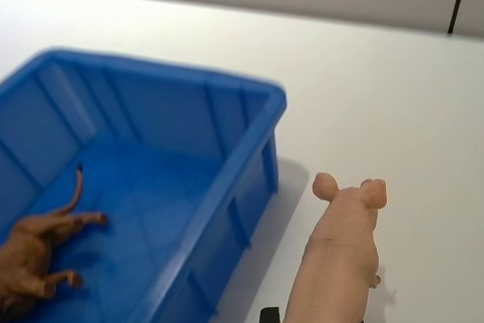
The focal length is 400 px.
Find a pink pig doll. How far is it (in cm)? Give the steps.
Position in the image: (332, 288)
Endpoints: (295, 281), (367, 298)
Apparent size = √((367 - 295)² + (298 - 281)²) = 74 px
Actual size ≈ 2.7 cm
Distance from the camera = focal length · actual size / apparent size = 400 · 2.7 / 74 = 14.6 cm
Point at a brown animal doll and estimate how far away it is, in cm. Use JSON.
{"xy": [25, 262], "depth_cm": 21.6}
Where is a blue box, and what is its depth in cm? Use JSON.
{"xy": [179, 73], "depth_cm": 24.5}
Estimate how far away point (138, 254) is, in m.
0.25
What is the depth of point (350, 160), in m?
0.29
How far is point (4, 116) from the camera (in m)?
0.24
